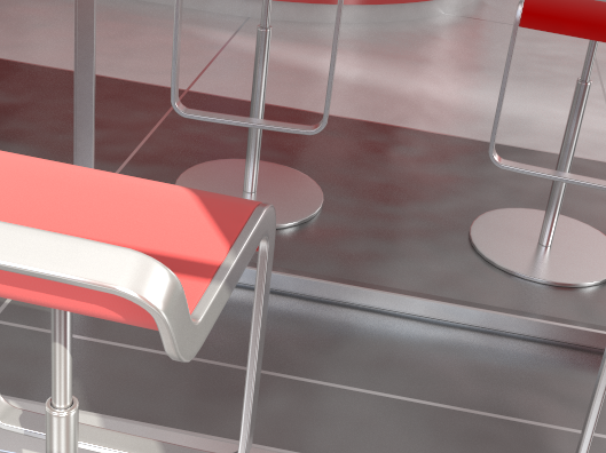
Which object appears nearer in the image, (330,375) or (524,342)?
(330,375)

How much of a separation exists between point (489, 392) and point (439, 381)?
0.11 m

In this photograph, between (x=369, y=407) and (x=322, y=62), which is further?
(x=322, y=62)

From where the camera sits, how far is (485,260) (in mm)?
2670

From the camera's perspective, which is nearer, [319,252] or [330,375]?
[330,375]

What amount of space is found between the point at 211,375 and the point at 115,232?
1.06 meters

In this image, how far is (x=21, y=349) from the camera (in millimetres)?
2131

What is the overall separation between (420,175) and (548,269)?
602 millimetres

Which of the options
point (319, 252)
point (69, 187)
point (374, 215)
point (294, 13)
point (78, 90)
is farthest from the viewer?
point (294, 13)

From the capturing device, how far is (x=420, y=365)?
222cm

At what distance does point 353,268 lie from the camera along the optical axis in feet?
8.40

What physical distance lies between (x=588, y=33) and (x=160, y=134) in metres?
1.40

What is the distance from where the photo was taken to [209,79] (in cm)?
363

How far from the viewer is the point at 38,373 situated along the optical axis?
2.07 m

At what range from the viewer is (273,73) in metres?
3.75

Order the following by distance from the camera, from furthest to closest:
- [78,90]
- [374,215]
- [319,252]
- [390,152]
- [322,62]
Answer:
[322,62] → [390,152] → [374,215] → [319,252] → [78,90]

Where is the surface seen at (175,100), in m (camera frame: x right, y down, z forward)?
(-0.32, -0.32, 2.55)

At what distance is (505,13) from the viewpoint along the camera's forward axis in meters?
4.87

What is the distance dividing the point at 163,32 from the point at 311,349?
2157mm

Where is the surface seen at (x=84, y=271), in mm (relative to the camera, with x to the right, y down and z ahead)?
(-178, 37, 839)

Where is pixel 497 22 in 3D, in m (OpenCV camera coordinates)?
(0.91, -0.96, 4.71)

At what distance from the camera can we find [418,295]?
94.8 inches

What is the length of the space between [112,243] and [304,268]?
1470mm
